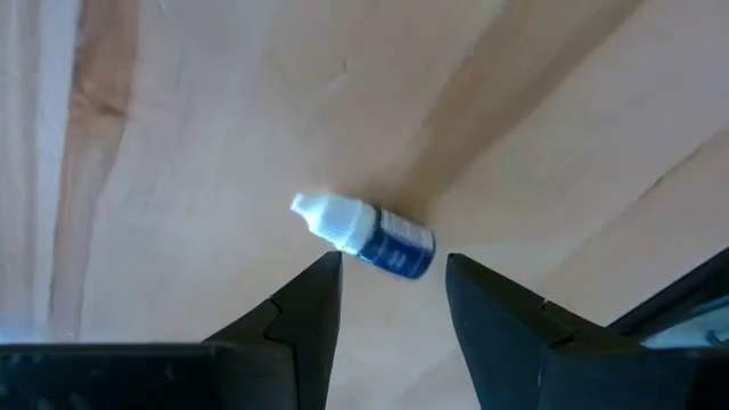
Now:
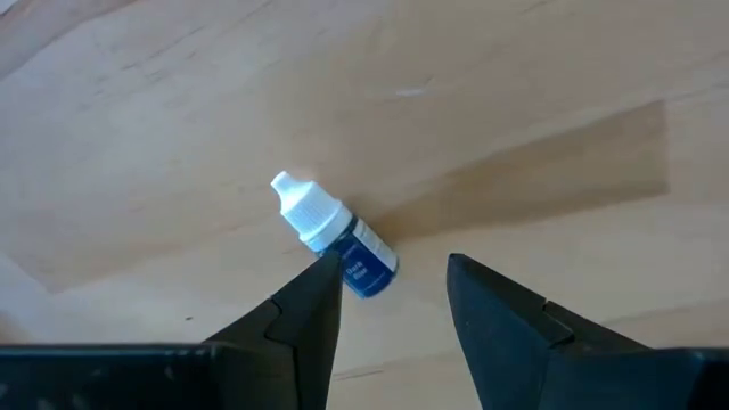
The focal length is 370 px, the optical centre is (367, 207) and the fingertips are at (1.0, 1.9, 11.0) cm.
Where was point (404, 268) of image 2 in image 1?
[441, 238]
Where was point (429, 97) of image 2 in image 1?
[355, 75]
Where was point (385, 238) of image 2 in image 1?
[413, 217]
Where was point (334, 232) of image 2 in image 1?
[363, 234]
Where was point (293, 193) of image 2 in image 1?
[314, 211]
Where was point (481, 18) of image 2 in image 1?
out of view
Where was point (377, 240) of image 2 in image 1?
[406, 225]
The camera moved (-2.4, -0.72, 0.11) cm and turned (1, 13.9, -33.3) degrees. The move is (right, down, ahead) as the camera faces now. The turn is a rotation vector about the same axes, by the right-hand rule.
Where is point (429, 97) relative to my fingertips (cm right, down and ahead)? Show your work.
In image 1: (355, 75)
Lens distortion: small
Without the rotation = (355, 75) rotated by (-1, -13.9, 33.3) degrees = (343, 70)
Parallax in x = 343 - 429 = -86 px
Pixels from centre = 343 - 367 = -24 px
Depth = (focal length * move right - pixels from centre * move ahead) / parallax = (370 * (-2.4) - (-24) * 0.11) / (-86) = (-888 - (-2.64)) / (-86) = -885.36 / (-86) = 10.3 cm
Right of the camera = (x - centre x) * depth / focal length = (429 - 367) * 10.3 / 370 = 1.7 cm
Down from the camera = (y - centre y) * depth / focal length = (97 - 207) * 10.3 / 370 = -3.1 cm
From the fingertips = (right, down, depth) - fingertips = (1.7, -3.1, 10.3) - (1.0, 1.9, 11.0) = (0.7, -5.0, -0.7) cm
Between the fingers? no
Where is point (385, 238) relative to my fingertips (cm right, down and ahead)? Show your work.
In image 1: (413, 217)
Lens distortion: small
Without the rotation = (413, 217) rotated by (-1, -13.9, 33.3) degrees = (313, 221)
Parallax in x = 313 - 385 = -72 px
Pixels from centre = 313 - 367 = -54 px
Depth = (focal length * move right - pixels from centre * move ahead) / parallax = (370 * (-2.4) - (-54) * 0.11) / (-72) = (-888 - (-5.94)) / (-72) = -882.06 / (-72) = 12.3 cm
Right of the camera = (x - centre x) * depth / focal length = (385 - 367) * 12.3 / 370 = 0.6 cm
Down from the camera = (y - centre y) * depth / focal length = (238 - 207) * 12.3 / 370 = 1.0 cm
From the fingertips = (right, down, depth) - fingertips = (0.6, 1.0, 12.3) - (1.0, 1.9, 11.0) = (-0.4, -0.9, 1.3) cm
Between the fingers? maybe
